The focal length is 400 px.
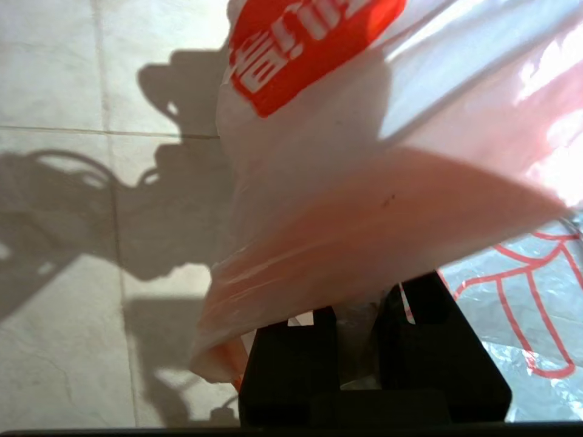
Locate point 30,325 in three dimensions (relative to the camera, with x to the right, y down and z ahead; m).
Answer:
(-0.262, 0.107, 0.402)

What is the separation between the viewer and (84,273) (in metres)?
0.39

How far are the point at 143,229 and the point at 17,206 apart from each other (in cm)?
11.1

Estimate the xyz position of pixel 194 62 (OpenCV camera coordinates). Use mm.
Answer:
(-85, -136, 351)

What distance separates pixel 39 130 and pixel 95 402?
28.9 centimetres

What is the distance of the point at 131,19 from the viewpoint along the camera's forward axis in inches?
13.26

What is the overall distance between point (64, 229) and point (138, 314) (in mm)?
109

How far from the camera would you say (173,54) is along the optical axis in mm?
348

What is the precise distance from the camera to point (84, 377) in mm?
424

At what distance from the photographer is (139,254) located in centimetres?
39.3

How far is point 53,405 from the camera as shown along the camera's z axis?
429mm

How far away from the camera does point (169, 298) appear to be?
408mm

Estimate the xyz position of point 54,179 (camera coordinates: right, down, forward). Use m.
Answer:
(-0.215, -0.035, 0.366)

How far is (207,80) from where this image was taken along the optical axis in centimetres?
35.6

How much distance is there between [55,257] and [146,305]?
96 millimetres

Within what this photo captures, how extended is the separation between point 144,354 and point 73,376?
0.255 feet

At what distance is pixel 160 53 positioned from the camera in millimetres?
346

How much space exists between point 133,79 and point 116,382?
312 mm
